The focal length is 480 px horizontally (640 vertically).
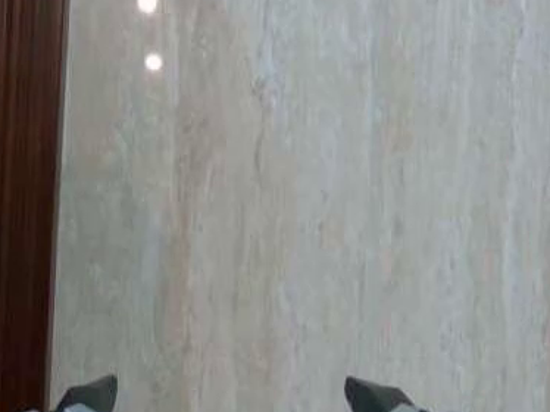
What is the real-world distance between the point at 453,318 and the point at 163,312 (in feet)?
0.777

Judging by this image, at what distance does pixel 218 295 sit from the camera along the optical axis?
1.217 feet

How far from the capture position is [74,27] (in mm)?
353

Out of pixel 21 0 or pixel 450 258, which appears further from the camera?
pixel 450 258

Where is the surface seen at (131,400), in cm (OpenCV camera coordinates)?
(-11.2, 11.4, 35.4)

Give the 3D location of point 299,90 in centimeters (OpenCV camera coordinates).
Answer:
(1.7, -6.9, 39.0)

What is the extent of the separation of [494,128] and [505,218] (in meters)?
0.056

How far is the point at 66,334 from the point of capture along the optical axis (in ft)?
1.129

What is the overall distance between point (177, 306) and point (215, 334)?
0.034 m

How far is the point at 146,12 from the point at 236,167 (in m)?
0.115

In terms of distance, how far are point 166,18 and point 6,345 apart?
0.724ft

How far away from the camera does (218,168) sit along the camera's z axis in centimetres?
37.4

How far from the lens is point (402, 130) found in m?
0.407

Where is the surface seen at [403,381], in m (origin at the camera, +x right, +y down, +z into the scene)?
(0.102, 0.107, 0.401)

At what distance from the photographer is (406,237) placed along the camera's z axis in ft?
1.328

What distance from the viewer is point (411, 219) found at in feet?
1.332

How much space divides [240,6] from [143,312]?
0.197 m

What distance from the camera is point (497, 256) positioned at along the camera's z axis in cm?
42.1

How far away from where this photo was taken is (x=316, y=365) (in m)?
0.386
